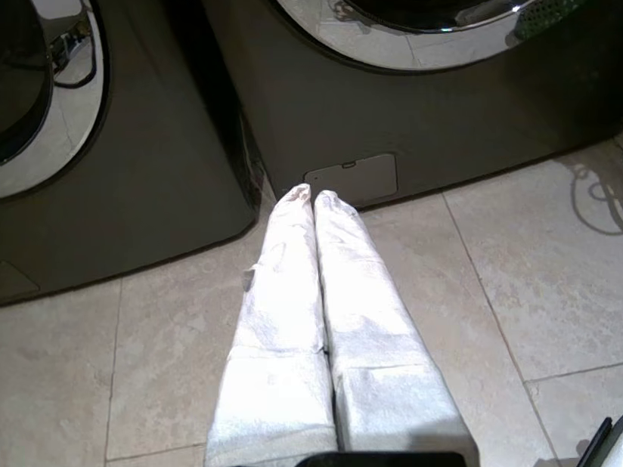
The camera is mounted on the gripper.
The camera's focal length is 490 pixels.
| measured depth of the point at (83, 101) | 66.6 cm |
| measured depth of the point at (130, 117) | 71.9 cm |
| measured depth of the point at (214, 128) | 80.7 cm |
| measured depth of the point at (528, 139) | 90.9 cm |
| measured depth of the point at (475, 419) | 73.1 cm |
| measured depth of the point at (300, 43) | 67.5 cm |
